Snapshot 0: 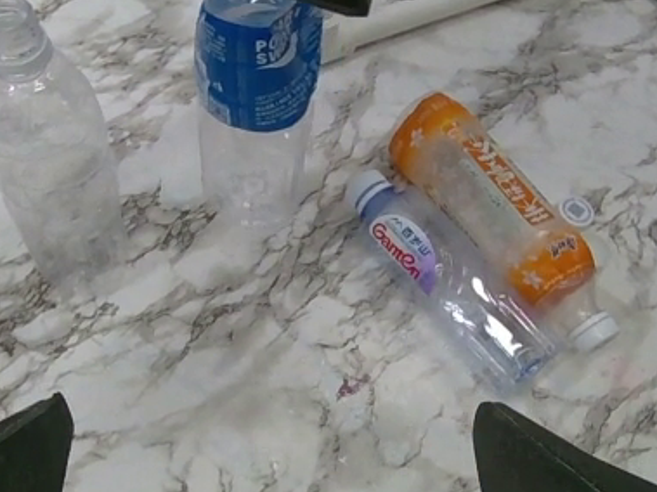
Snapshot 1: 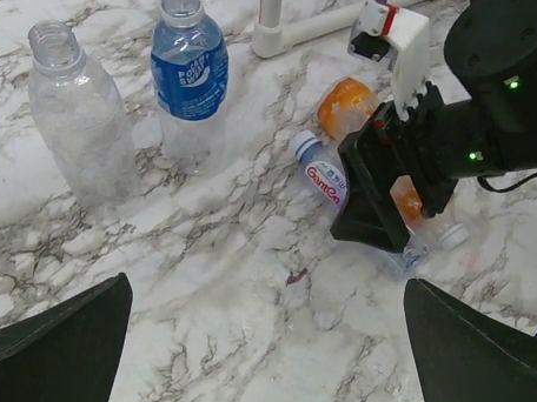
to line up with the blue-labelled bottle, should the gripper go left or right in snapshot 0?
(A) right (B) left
A
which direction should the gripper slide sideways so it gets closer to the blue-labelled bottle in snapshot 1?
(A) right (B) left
B
